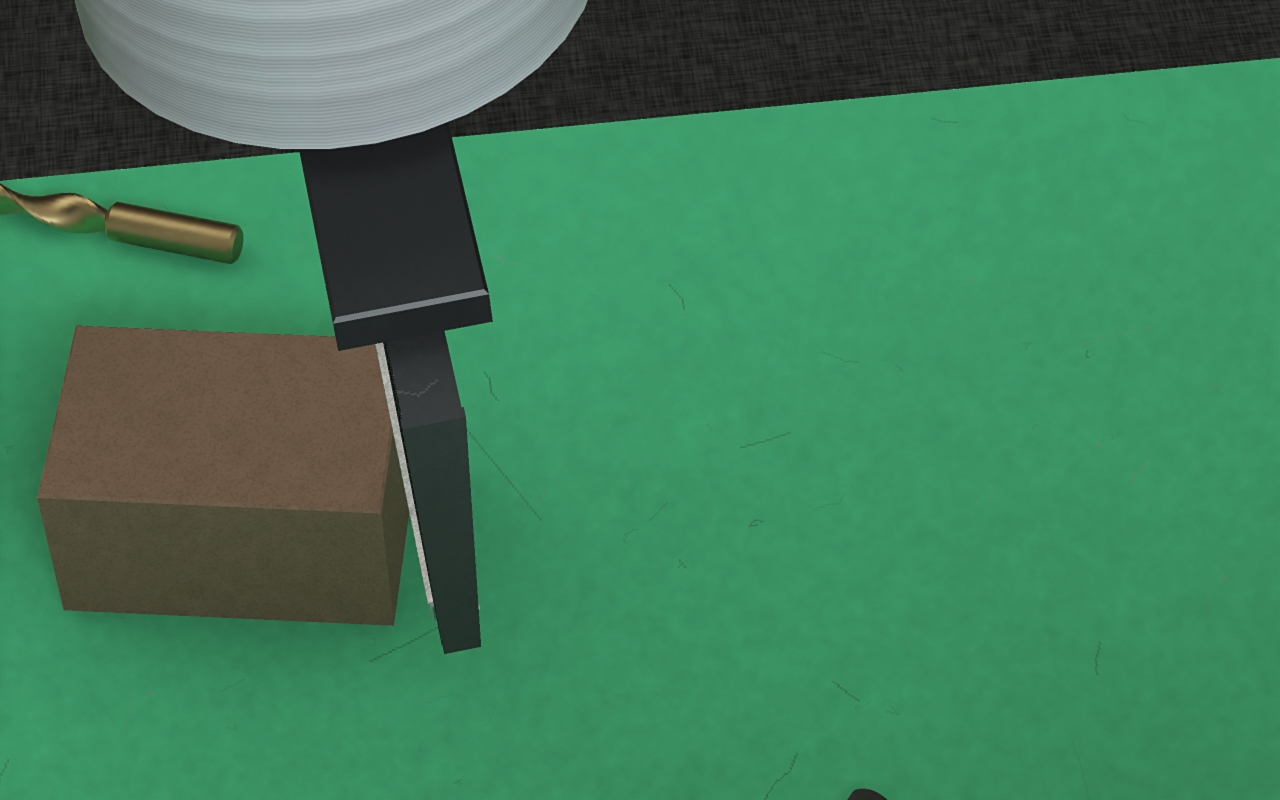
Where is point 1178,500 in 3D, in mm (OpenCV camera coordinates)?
(149, 28, 951)

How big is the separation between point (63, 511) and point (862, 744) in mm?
217

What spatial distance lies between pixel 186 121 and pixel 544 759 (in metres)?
0.484

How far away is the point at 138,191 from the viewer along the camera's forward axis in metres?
1.030

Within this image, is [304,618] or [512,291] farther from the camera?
[512,291]

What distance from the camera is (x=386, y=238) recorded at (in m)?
0.423

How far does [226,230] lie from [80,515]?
135mm

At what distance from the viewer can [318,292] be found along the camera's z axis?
3.291ft

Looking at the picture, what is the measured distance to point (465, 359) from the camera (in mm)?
986

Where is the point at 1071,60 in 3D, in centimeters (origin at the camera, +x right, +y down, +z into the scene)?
(28.1, -22.1, 223.9)

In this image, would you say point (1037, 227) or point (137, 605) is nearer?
point (137, 605)

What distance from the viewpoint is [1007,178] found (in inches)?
40.51

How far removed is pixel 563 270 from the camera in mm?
1007

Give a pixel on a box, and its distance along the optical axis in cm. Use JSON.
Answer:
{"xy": [224, 478], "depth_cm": 89.4}

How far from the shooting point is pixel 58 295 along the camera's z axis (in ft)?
3.292

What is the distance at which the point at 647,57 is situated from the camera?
2.245 m

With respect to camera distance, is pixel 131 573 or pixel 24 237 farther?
pixel 24 237
